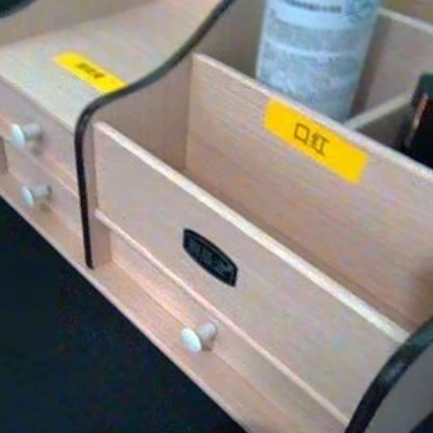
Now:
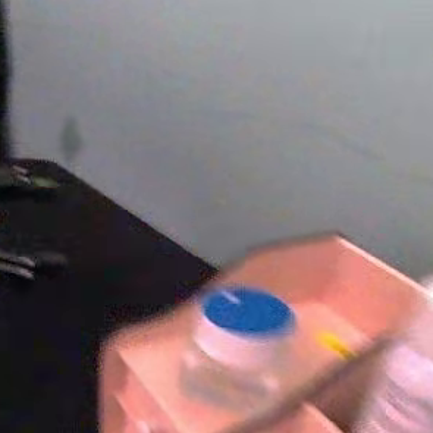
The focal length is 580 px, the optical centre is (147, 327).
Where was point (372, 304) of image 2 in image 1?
out of view
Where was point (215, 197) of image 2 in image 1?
out of view
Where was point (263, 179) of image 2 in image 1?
out of view
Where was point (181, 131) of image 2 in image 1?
out of view
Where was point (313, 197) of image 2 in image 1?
out of view
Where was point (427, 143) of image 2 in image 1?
out of view
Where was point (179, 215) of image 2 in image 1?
out of view
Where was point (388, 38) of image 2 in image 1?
out of view
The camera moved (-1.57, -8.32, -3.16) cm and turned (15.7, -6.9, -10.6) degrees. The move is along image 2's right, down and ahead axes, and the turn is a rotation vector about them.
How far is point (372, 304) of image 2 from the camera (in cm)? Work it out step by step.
Match in image 1: out of view, so can't triangulate
Estimated depth ~ 40.0 cm
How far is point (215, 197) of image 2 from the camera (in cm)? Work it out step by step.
Match in image 1: out of view, so can't triangulate
Estimated depth ~ 63.0 cm
